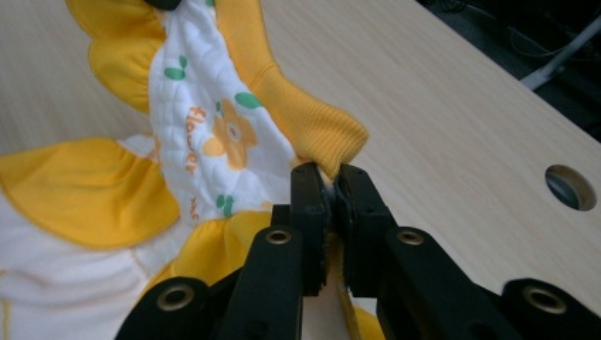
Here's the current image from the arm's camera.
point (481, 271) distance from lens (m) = 0.239
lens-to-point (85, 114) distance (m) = 0.260
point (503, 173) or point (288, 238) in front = point (288, 238)
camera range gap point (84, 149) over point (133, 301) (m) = 0.046
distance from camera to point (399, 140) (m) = 0.292
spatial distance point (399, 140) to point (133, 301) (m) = 0.248
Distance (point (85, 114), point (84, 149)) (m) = 0.038
